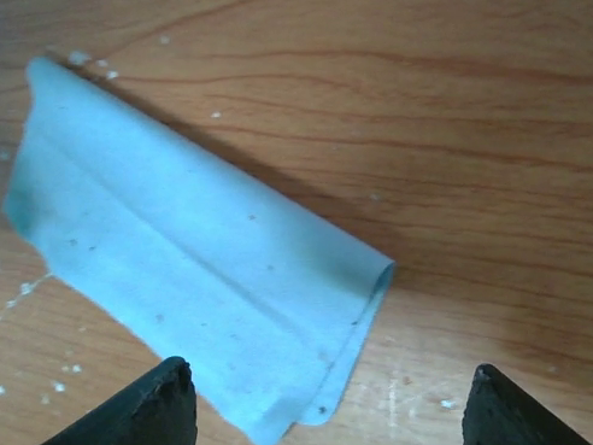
Distance between pixel x=563, y=427 and pixel x=104, y=18 please
1) 0.101 metres
2) 0.161 metres
2)
Let me know whether pixel x=563, y=427 is farther from the camera than 0.03 metres.
1) No
2) Yes
2)
Check whether the distance from the camera to pixel x=116, y=232 is below 0.3 metres.
1) No
2) Yes
2)
Which is the far one, pixel x=211, y=116 or pixel x=354, y=13?
1) pixel x=211, y=116
2) pixel x=354, y=13
1)
Could you estimate how far pixel x=350, y=364 is from the camera?
1) 0.124 metres
2) 0.624 metres
3) 0.364 metres
4) 0.213 metres
1)
